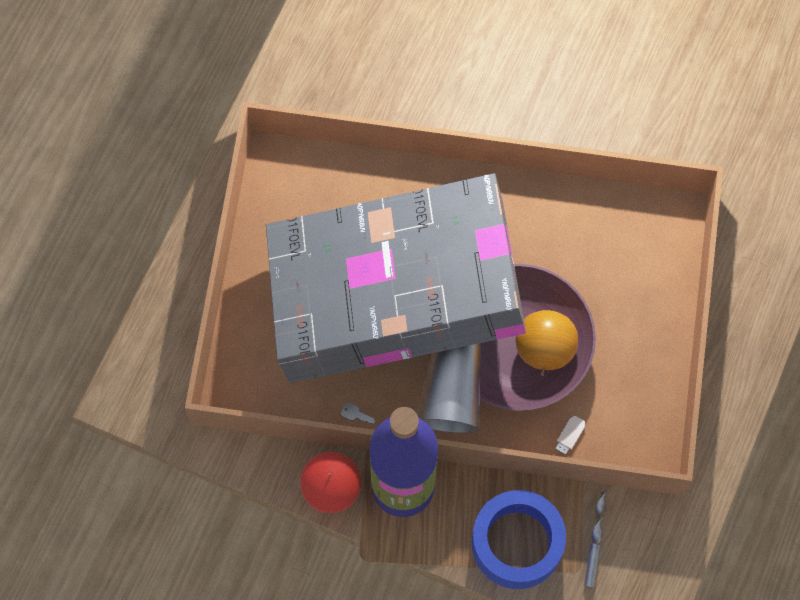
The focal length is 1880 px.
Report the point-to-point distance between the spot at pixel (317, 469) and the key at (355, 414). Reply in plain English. Approximately 0.11 metres.
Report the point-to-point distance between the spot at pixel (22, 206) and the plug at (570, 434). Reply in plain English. Approximately 1.28 metres.
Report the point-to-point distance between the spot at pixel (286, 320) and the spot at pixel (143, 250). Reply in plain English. Approximately 1.00 metres.
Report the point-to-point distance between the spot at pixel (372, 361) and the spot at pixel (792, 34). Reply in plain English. Approximately 0.74 metres.
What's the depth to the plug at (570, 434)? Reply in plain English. The camera is 2.27 metres from the plug at (570, 434).
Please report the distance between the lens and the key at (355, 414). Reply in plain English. It's roughly 2.28 metres from the lens.
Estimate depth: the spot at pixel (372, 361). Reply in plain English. The camera is 2.19 metres from the spot at pixel (372, 361).
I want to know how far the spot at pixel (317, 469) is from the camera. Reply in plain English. About 2.20 metres.
